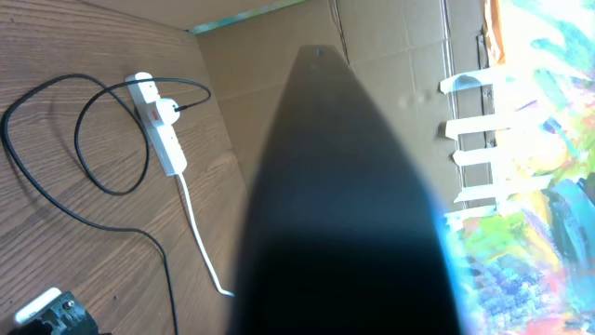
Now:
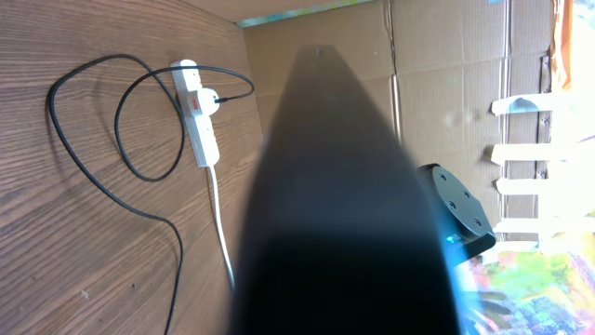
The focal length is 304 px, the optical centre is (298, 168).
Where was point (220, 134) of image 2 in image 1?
[185, 141]
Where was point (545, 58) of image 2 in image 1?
[480, 36]
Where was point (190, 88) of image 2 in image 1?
[148, 100]
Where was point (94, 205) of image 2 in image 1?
[64, 224]
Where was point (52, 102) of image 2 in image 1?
[6, 129]
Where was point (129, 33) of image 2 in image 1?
[78, 53]
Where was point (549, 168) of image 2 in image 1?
[497, 137]
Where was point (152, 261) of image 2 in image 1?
[131, 271]
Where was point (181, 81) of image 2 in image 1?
[138, 94]
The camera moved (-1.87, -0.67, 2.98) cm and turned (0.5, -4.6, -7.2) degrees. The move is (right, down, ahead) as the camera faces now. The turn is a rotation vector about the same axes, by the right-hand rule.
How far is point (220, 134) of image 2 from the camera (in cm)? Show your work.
Match in image 1: (185, 141)
Lens distortion: small
With the camera's turn undone = (185, 141) rotated by (-0.5, 4.6, 7.2) degrees = (216, 132)
Shift in x = 216 − 220 = -4 px, too small to triangulate
Depth by eye ≈ 72.5 cm
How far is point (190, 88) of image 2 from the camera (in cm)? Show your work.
Match in image 1: (148, 100)
Lens distortion: small
With the camera's turn undone = (148, 100) rotated by (-0.5, 4.6, 7.2) degrees = (187, 89)
Shift in x = 187 − 190 = -3 px, too small to triangulate
Depth by eye ≈ 56.6 cm
